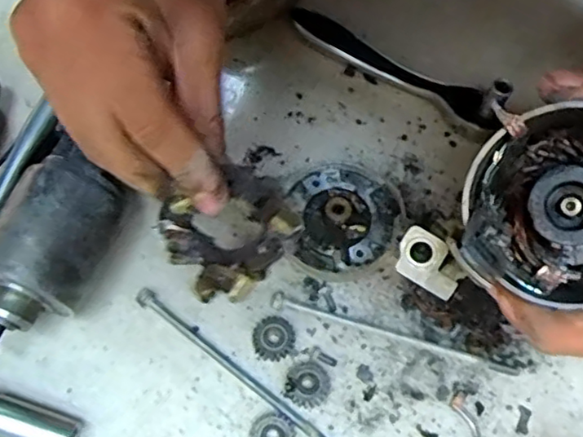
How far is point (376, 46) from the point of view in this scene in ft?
1.321

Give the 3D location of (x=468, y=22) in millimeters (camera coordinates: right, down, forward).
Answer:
(120, -133, 414)

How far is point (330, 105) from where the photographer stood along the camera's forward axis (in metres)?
0.374

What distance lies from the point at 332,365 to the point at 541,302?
0.442ft

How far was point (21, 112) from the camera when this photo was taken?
0.359m

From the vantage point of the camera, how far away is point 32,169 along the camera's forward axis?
0.291 meters

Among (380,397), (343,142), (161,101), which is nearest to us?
(161,101)

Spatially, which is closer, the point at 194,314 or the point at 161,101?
the point at 161,101

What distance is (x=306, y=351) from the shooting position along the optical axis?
0.307 m

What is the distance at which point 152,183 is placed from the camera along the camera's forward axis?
0.243 meters

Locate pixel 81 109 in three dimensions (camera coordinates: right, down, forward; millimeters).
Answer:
(-78, -40, 226)

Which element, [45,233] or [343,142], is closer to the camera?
[45,233]

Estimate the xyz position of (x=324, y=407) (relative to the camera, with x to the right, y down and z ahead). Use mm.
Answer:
(16, 91, 295)

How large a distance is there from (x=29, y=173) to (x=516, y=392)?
260mm

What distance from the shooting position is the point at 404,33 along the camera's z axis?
408mm

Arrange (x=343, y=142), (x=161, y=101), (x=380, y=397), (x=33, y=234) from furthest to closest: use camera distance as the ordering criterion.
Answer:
1. (x=343, y=142)
2. (x=380, y=397)
3. (x=33, y=234)
4. (x=161, y=101)

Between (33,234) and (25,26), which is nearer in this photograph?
(25,26)

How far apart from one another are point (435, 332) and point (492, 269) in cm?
12.6

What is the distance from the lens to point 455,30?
41.0 cm

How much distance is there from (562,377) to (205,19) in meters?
0.242

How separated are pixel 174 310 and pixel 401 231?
0.410 ft

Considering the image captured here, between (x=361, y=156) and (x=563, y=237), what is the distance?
181 mm

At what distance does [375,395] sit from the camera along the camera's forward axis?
0.299 m
